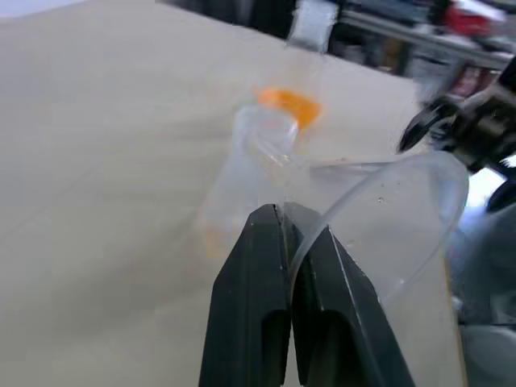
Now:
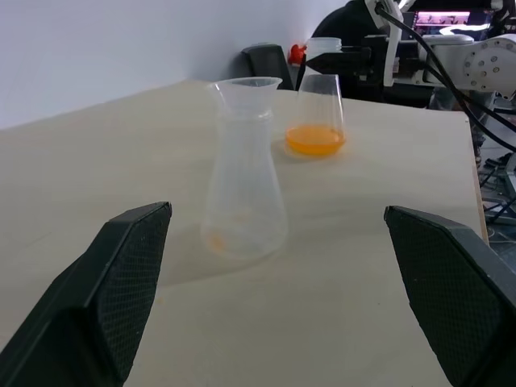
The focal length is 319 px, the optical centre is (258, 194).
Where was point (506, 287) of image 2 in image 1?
on the gripper
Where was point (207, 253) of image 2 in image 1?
[198, 260]
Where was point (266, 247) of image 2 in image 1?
hidden
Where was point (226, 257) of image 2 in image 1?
[219, 264]
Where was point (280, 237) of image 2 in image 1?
hidden
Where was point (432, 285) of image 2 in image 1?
on the gripper
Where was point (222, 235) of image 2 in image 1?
[209, 236]
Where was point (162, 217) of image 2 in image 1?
on the gripper
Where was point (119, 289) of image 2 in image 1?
on the gripper
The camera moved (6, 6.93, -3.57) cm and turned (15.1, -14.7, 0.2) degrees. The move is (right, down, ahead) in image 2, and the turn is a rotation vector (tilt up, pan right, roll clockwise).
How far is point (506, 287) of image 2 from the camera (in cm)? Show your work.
In image 1: it moves with the camera, so can't triangulate
Depth ≈ 5.8 cm
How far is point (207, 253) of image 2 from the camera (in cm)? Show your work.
In image 1: (198, 260)
Lens distortion: small
Without the rotation = (198, 260) rotated by (-15.1, 14.7, -0.2) degrees = (280, 354)
Shift in y = 354 - 253 = 101 px
Pixels from centre = 354 - 194 = 160 px
Depth = (focal length * move down - pixels from centre * move ahead) / shift = (319 * 6.93 - 160 * (-3.57)) / 101 = (2210.67 - (-571.2)) / 101 = 2781.87 / 101 = 27.5 cm
